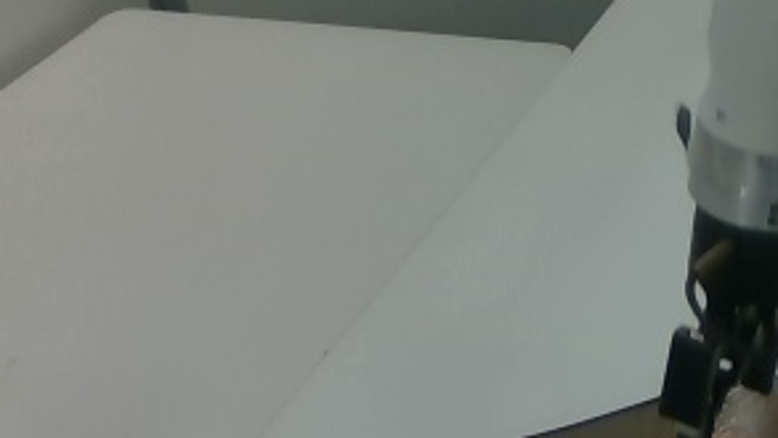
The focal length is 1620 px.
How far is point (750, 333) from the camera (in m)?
0.962
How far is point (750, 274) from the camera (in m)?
0.923
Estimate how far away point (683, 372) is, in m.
0.939
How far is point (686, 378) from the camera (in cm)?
93.9
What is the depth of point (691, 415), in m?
0.948
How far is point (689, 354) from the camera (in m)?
0.932
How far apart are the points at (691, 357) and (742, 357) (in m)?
0.044
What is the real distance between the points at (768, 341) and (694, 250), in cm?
12.1
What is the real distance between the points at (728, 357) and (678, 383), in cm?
4.4
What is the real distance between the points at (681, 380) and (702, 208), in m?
0.100
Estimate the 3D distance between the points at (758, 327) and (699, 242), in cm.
6.5
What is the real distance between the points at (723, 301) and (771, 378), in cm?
13.0
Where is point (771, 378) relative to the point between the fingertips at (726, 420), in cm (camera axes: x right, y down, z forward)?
3.1, -2.8, 1.8
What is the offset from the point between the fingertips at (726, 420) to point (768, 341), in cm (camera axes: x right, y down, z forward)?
2.8, -5.1, 0.5
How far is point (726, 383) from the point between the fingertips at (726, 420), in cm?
7.6
